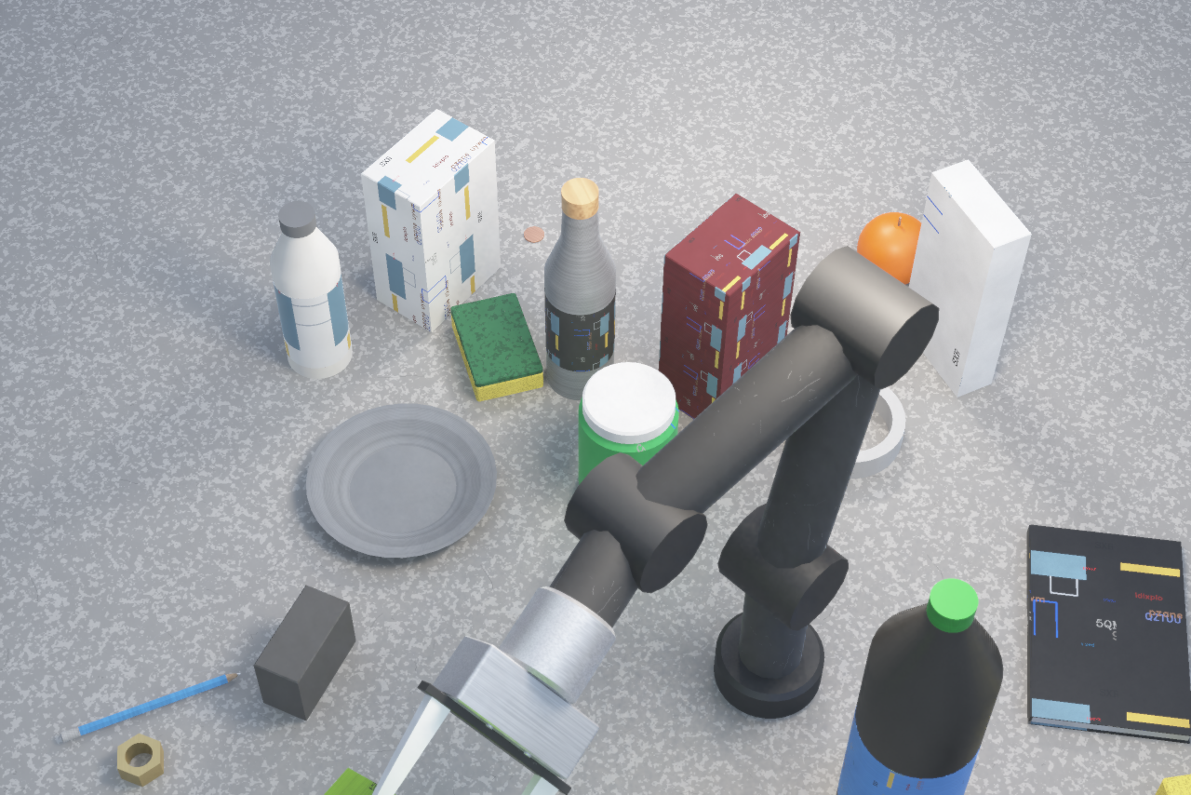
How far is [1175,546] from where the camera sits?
1.576 metres

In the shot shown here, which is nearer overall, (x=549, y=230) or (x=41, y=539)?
(x=41, y=539)

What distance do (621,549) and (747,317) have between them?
387 millimetres

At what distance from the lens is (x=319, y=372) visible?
5.548ft

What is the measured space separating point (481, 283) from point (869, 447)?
38.9 centimetres

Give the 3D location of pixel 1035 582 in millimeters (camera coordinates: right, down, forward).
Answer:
(357, 150, 1554)

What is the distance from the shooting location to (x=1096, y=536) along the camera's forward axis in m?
1.582

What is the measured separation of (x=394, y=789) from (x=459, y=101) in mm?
909

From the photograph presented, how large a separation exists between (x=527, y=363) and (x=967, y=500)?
0.396 m

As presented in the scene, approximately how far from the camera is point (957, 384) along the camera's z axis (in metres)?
1.677

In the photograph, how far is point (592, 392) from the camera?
1.537 metres

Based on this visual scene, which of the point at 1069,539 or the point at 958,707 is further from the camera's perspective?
the point at 1069,539

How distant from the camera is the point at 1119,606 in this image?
154.0 centimetres

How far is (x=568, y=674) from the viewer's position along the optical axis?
121.4 centimetres

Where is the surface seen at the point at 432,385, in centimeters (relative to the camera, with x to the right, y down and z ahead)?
(-14.5, -1.0, 169.3)

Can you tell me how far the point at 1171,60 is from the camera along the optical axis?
196.3 cm

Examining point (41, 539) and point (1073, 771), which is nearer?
point (1073, 771)
